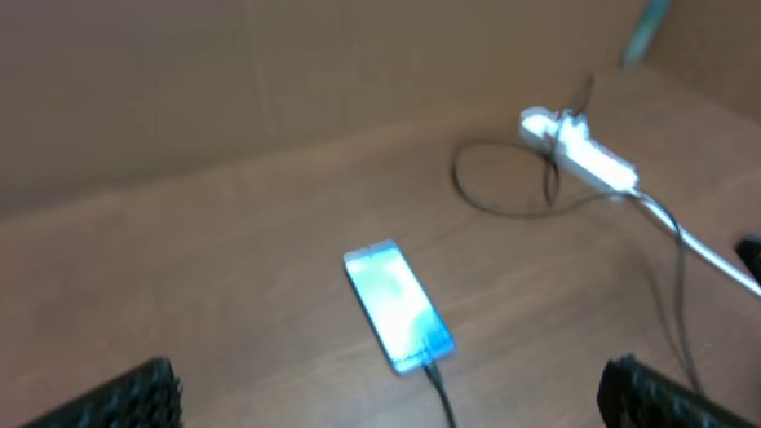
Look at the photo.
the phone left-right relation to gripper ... right
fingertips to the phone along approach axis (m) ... 0.30
